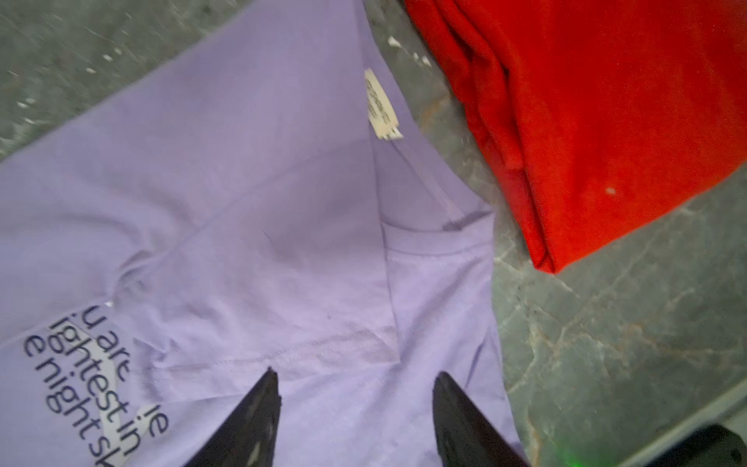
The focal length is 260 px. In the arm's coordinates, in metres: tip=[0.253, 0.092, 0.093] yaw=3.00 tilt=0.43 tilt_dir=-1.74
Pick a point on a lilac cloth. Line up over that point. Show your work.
Lilac cloth: pixel (356, 417)
Going straight down, the gripper lands at: (353, 307)
Offset right in the image ≈ 0.002 m
Offset up in the image ≈ -0.073 m
Image right, in the arm's axes = (cos(yaw), sin(yaw)) = (cos(3.00), sin(3.00)) = (-0.990, 0.141)
Image up, in the arm's axes = (-sin(yaw), cos(yaw)) = (-0.141, -0.990)
Move = offset right * image right + offset up * image up = 0.002 * (-0.990, 0.141) + (-0.073) * (-0.141, -0.990) = (0.008, 0.073) m
Target = tip + move = (0.253, 0.092) + (0.008, 0.073) = (0.261, 0.165) m
Distance to move = sqrt(0.008^2 + 0.073^2) = 0.073 m
Lined up before the move (within 0.02 m)? 0.073 >= 0.02, so no
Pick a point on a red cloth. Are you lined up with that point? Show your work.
Red cloth: pixel (600, 91)
Going straight down, the gripper lands at: (353, 307)
Offset right in the image ≈ 0.147 m
Offset up in the image ≈ 0.126 m
Image right, in the arm's axes = (cos(yaw), sin(yaw)) = (cos(3.00), sin(3.00)) = (-0.990, 0.141)
Image up, in the arm's axes = (-sin(yaw), cos(yaw)) = (-0.141, -0.990)
Move = offset right * image right + offset up * image up = 0.147 * (-0.990, 0.141) + 0.126 * (-0.141, -0.990) = (-0.163, -0.104) m
Target = tip + move = (0.253, 0.092) + (-0.163, -0.104) = (0.090, -0.012) m
Distance to move = sqrt((-0.163)^2 + (-0.104)^2) = 0.193 m
Lined up (within 0.02 m)? 0.193 >= 0.02, so no
